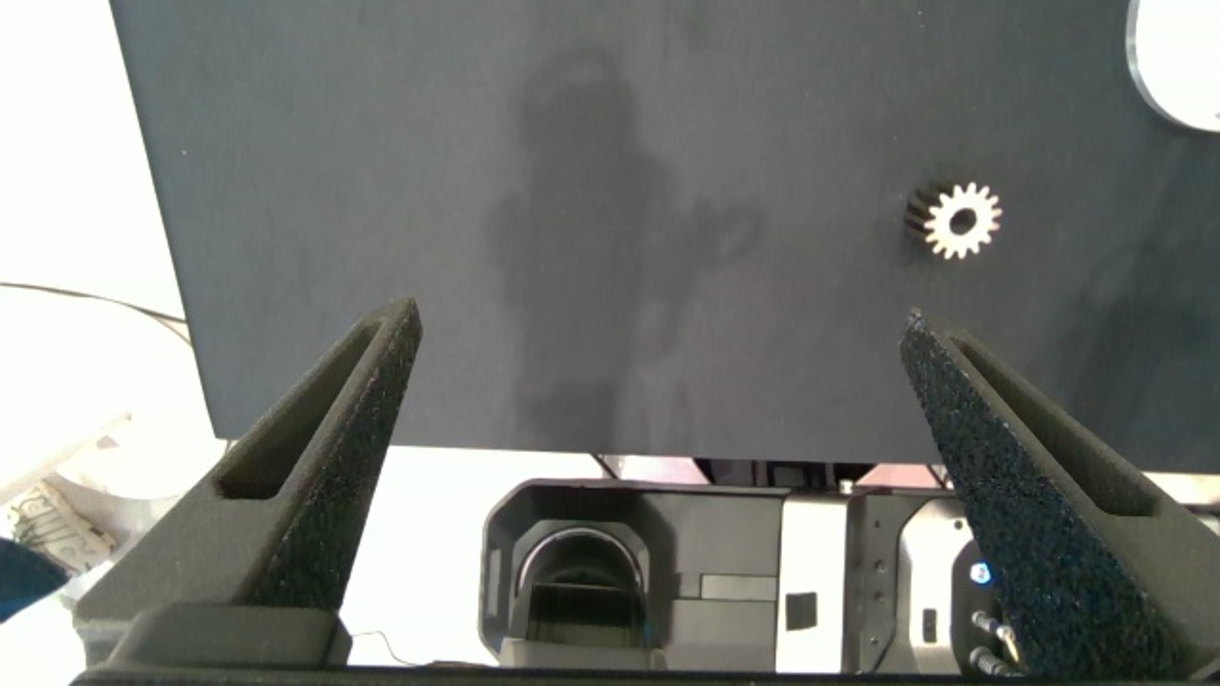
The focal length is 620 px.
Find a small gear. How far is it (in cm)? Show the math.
Location: (955, 212)
Edges: (955, 185), (955, 256)
Span in the image = 256 - 185 = 71 px
Actual span: about 3.9 cm
Depth = focal length * actual span / span in the image = 620 * 3.9 / 71 = 34.1 cm
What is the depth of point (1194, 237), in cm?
36.9
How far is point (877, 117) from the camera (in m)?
0.34
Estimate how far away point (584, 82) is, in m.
0.33
